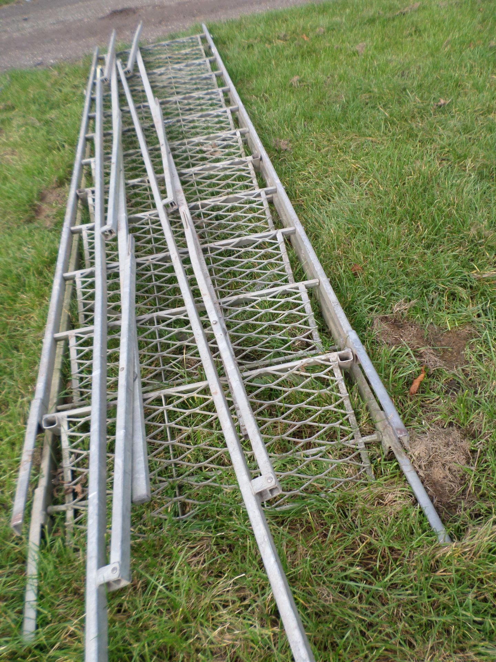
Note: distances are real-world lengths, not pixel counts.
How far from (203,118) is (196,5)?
501cm

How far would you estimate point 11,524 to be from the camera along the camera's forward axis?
6.66ft

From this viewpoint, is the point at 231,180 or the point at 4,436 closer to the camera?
the point at 4,436

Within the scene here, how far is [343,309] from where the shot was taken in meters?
2.91

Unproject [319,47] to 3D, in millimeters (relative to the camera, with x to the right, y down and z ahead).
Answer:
(901, -3594, 5746)

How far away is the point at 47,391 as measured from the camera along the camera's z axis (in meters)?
2.55

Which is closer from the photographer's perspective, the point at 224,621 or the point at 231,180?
the point at 224,621

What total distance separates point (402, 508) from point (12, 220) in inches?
155

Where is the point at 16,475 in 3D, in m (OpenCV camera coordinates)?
(-1.19, 0.74, 2.33)

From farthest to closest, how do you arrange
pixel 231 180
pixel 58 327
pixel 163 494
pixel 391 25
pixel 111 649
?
1. pixel 391 25
2. pixel 231 180
3. pixel 58 327
4. pixel 163 494
5. pixel 111 649

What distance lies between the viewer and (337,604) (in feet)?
5.74

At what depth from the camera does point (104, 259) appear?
2.92 metres

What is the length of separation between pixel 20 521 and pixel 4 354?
1.31 meters

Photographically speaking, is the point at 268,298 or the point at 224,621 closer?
the point at 224,621

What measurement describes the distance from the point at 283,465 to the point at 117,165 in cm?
271

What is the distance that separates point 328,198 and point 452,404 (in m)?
2.02

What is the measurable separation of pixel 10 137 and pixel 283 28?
3.96 meters

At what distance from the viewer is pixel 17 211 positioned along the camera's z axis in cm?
416

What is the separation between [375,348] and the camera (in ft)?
8.62

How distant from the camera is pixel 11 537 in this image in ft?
6.81

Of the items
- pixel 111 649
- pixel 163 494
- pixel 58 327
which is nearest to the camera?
pixel 111 649

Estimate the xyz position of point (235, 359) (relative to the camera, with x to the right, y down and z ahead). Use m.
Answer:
(-0.07, 0.15, 2.33)

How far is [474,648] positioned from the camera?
1.58 metres
